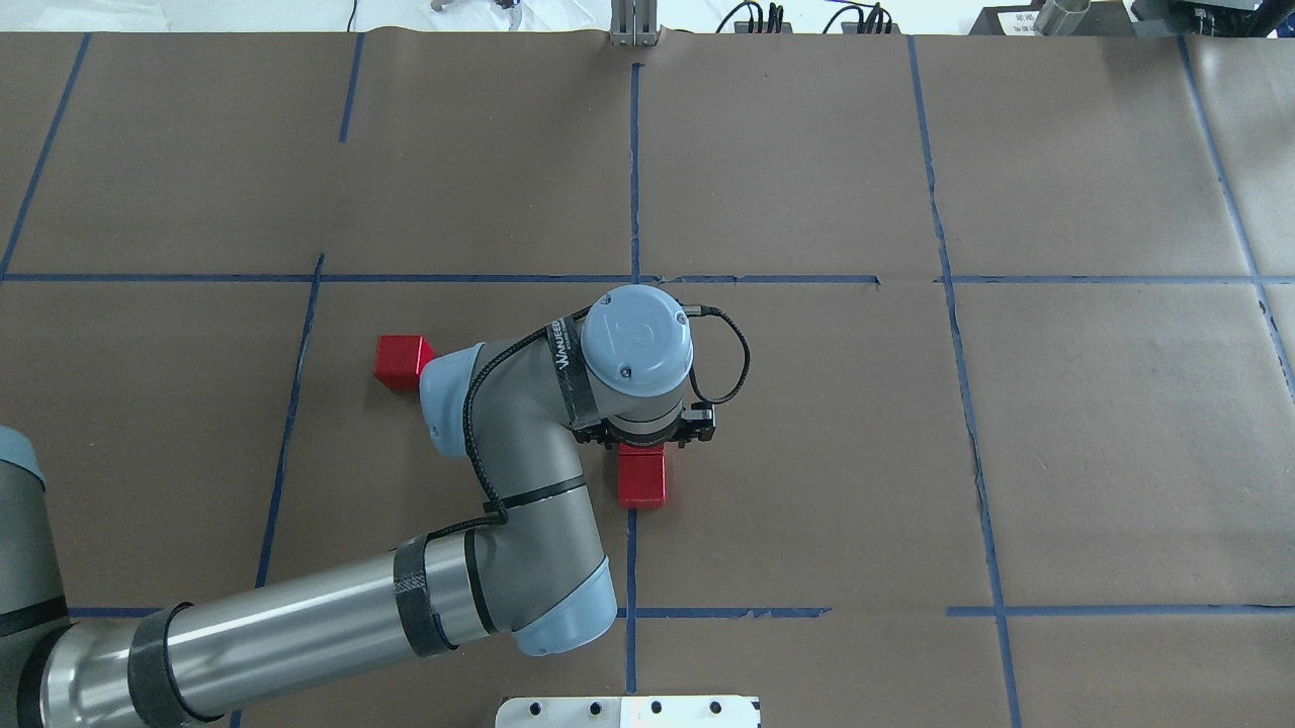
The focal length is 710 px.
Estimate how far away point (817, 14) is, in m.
1.191
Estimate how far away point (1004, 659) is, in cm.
74.1
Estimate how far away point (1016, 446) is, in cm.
82.4
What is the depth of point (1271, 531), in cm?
79.2
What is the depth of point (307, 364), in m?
0.853
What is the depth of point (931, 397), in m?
0.849
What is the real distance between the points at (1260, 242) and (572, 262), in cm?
90.2
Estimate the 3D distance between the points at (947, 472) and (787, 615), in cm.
24.9
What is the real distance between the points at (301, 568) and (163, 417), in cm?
25.4
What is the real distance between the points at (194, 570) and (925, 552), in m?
0.797
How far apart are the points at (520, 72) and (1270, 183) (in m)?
1.036
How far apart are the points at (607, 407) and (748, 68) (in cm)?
70.9
